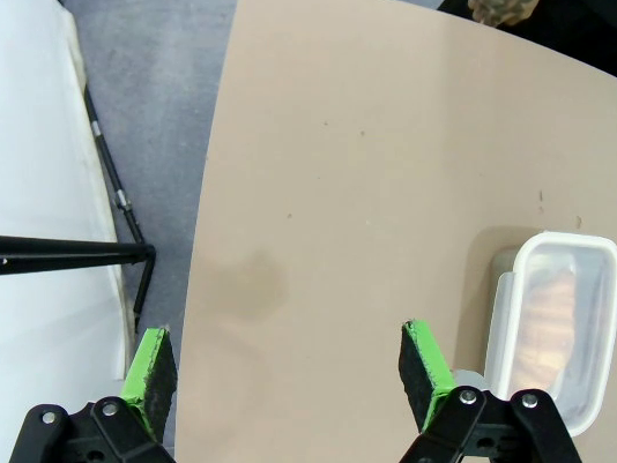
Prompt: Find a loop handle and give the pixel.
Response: I can't answer that: there isn't a loop handle in the photo.

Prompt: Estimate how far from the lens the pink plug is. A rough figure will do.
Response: There isn't a pink plug in this view.

Prompt: lidded container visible?
Response: yes

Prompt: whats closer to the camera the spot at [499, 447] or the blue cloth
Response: This image doesn't seem to have a blue cloth in it.

